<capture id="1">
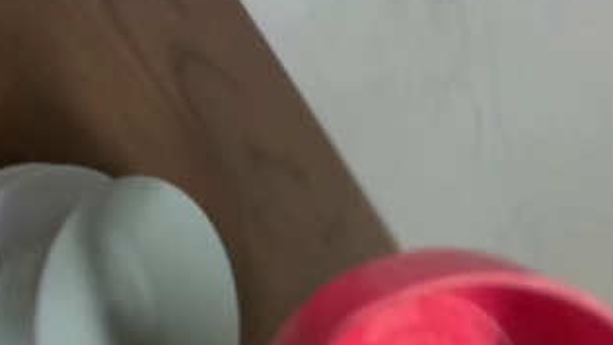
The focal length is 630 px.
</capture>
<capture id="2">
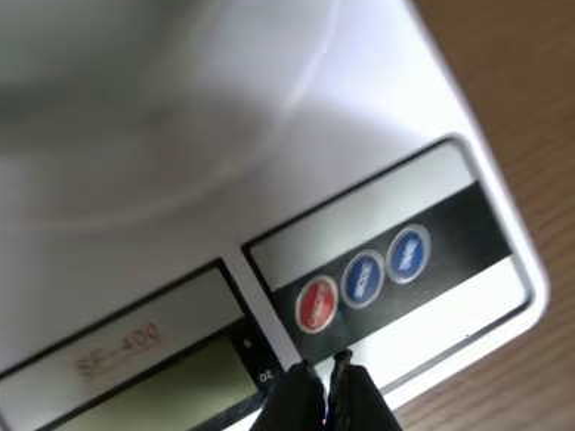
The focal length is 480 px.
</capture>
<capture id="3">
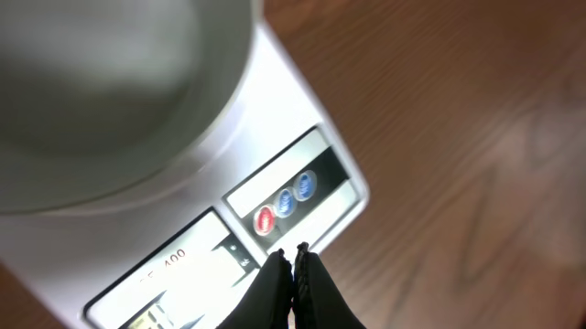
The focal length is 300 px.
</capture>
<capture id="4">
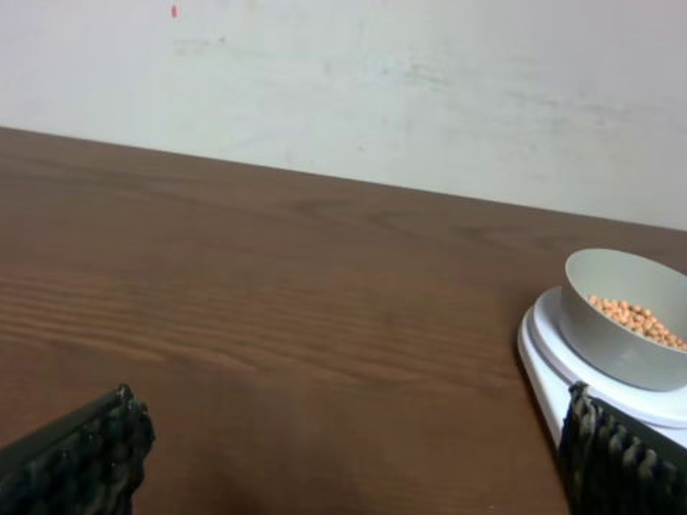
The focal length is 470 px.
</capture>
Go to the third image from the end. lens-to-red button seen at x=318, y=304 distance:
13.1 cm
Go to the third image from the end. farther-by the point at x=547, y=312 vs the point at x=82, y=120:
2.4 cm
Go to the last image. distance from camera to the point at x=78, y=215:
44.2 cm
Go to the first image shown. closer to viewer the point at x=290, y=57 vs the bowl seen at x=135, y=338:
the bowl seen at x=135, y=338
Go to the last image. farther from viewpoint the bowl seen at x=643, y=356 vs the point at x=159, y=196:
the point at x=159, y=196
